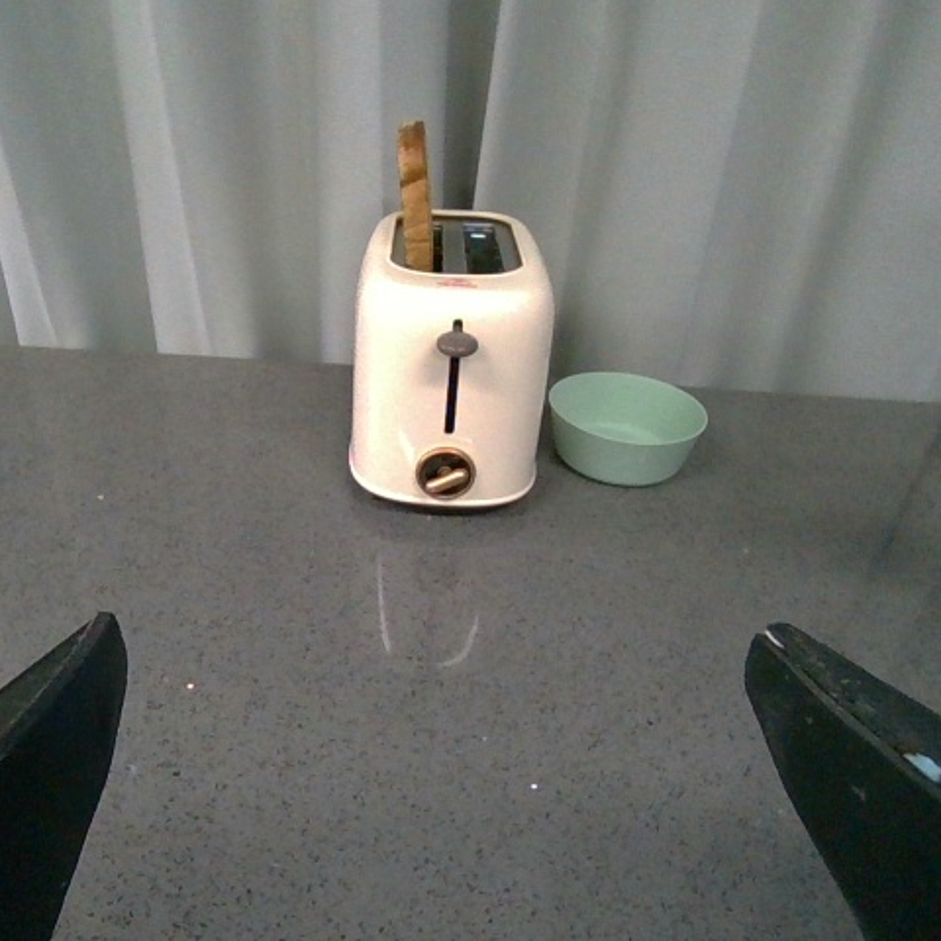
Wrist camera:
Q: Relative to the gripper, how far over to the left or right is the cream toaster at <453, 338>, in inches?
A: 1.8 right
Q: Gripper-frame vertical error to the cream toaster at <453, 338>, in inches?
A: 3.4 down
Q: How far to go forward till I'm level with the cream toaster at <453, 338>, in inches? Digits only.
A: 14.2
